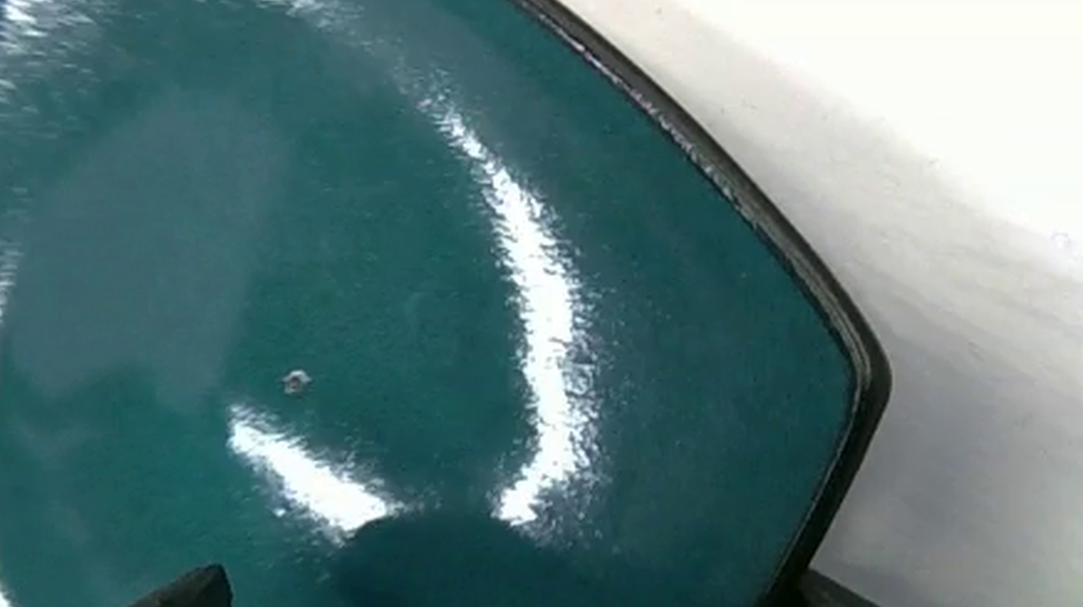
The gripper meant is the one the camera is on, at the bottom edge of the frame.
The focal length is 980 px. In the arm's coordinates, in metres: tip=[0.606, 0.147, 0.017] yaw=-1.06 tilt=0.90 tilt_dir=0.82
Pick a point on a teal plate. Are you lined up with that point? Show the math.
Teal plate: pixel (286, 256)
Spot straight below the gripper: (492, 590)
Error right in the image ≈ -0.036 m
Error up in the image ≈ 0.053 m
Image right, in the arm's axes = (cos(yaw), sin(yaw)) = (cos(-1.06), sin(-1.06)) = (0.489, -0.872)
Image up, in the arm's axes = (-sin(yaw), cos(yaw)) = (0.872, 0.489)
Move = error right × image right + error up × image up = -0.036 × (0.489, -0.872) + 0.053 × (0.872, 0.489) = (0.029, 0.057) m
Target = tip + move = (0.606, 0.147) + (0.029, 0.057) = (0.635, 0.204) m
Distance to move = √(0.029² + 0.057²) = 0.064 m
Lined up (within 0.02 m)? 0.064 ≥ 0.02, so no
